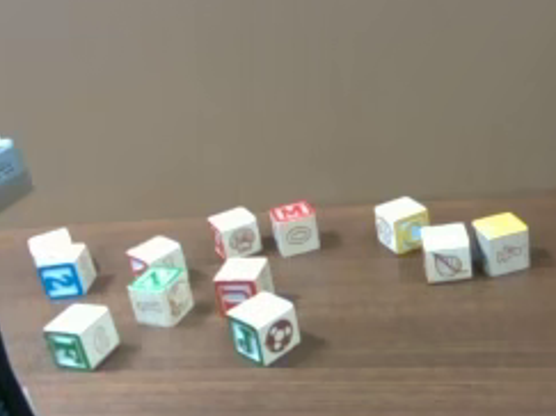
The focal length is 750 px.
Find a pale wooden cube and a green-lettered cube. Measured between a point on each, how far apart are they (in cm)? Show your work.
Pale wooden cube: at (261, 318), depth ≈ 44.2 cm
Green-lettered cube: at (161, 296), depth ≈ 49.4 cm
Difference in the image plane ≈ 7.4 cm
Depth difference = 49.4 - 44.2 = 5.2 cm
Straight-line distance = √(difference in the image plane² + depth difference²) = √(7.4² + 5.2²) = 9.0 cm
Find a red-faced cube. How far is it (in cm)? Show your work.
Position in the image: (241, 277)
Edges: (216, 288), (269, 275)
Span in pixels = √((269 - 216)² + (288 - 275)²) = 55 px
True span ≈ 3.7 cm
Distance = focal length × true span / span in pixels = 750 × 3.7 / 55 = 50.5 cm
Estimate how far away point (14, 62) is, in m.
0.631
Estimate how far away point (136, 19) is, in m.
0.600
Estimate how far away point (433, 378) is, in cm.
41.4
